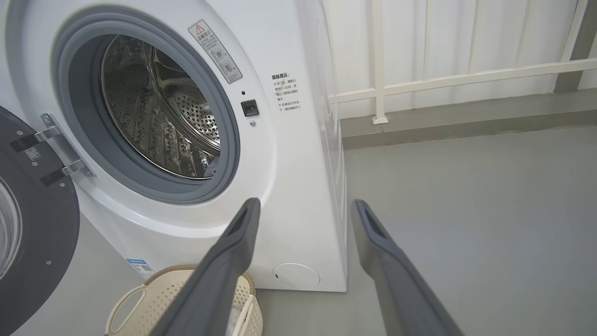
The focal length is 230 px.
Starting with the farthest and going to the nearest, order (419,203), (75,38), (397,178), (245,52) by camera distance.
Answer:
(397,178) > (419,203) > (75,38) > (245,52)

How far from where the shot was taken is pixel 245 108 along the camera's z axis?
1.081 feet

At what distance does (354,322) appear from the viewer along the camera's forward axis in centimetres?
47.5

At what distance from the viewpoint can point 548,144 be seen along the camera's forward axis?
0.802 m

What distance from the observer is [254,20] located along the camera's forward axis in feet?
0.830

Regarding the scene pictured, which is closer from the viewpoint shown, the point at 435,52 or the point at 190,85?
the point at 190,85

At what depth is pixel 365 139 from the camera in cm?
104.4

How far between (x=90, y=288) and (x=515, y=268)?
3.902ft

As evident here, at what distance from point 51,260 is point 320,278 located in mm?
527

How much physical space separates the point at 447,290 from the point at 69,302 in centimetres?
107.0

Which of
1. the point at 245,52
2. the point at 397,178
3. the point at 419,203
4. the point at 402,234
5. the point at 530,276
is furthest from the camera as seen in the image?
the point at 397,178

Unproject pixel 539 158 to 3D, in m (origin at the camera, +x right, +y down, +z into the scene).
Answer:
(0.841, -0.035, 0.753)

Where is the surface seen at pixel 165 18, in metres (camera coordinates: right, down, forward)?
(-0.170, -0.191, 0.281)

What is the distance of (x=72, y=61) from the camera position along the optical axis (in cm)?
33.7

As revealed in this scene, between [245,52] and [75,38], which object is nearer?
[245,52]

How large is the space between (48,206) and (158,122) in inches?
13.70

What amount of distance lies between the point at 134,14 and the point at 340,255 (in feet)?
1.658

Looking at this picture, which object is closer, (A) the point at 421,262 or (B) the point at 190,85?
(A) the point at 421,262

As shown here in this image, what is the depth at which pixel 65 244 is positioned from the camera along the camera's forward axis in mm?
422

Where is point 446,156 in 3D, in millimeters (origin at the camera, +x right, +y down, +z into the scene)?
(584, -48, 886)

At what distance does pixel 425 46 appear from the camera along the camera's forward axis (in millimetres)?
916

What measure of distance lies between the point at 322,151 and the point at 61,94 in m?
0.455

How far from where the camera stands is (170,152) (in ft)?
2.224
